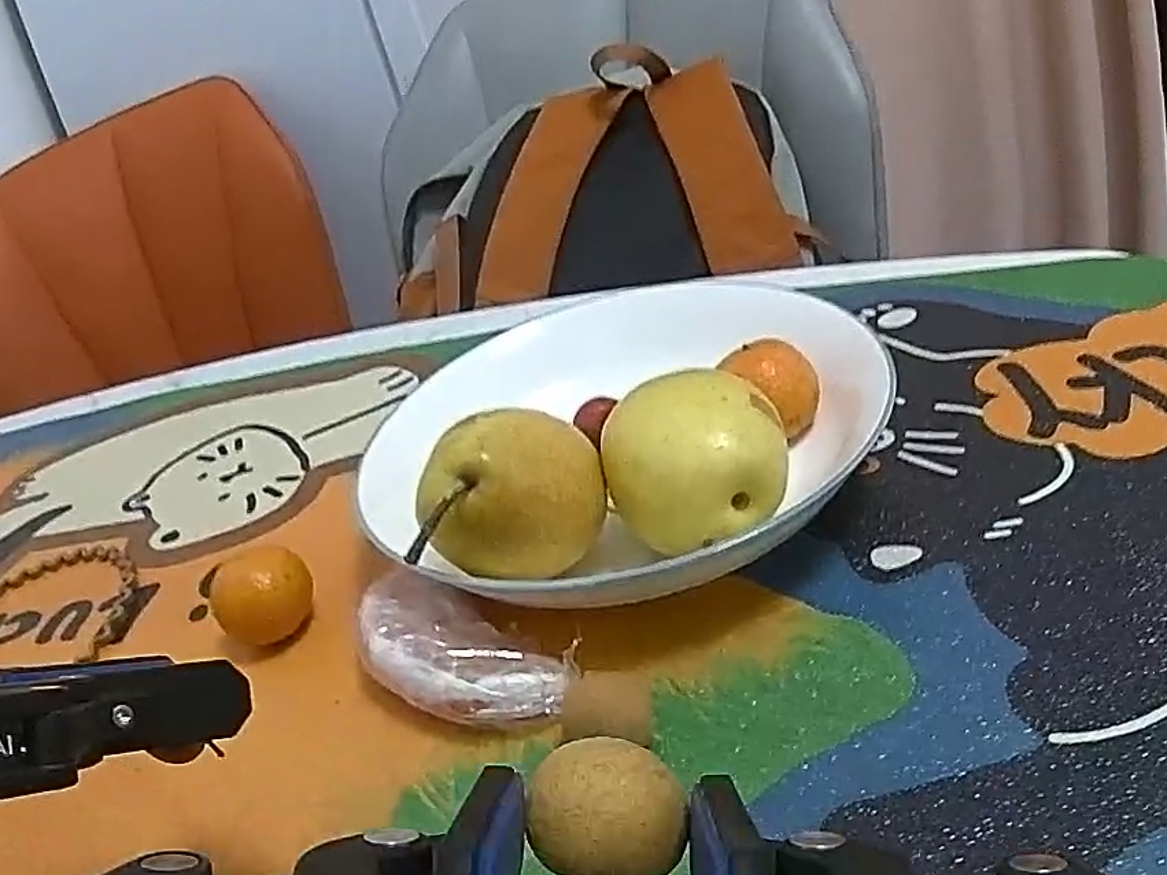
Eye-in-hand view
Which side of the orange at column 266, row 591, left or right in the camera view, faces away from the pear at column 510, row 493? left
After a pan to centre the orange at column 266, row 591 that stops halfway, on which side of centre does the orange at column 266, row 591 remain, right or left? left
Which statement about distance from the camera is true: the tan round fruit at column 609, row 820 is nearer or the pear is nearer? the tan round fruit is nearer
